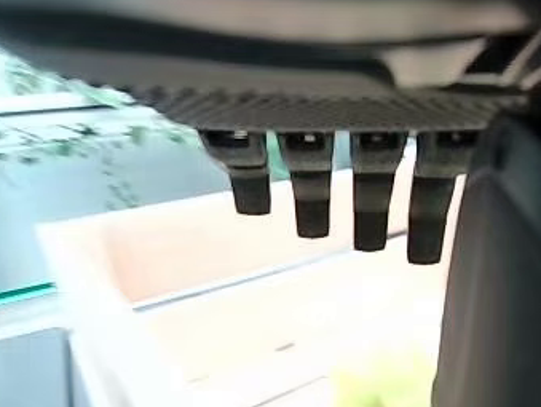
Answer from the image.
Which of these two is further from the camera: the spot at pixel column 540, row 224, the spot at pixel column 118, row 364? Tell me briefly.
The spot at pixel column 118, row 364.
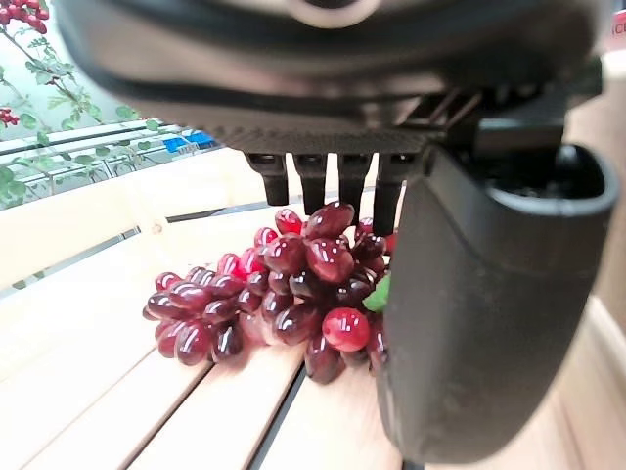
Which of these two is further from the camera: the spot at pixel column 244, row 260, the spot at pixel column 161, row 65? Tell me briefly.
The spot at pixel column 244, row 260.
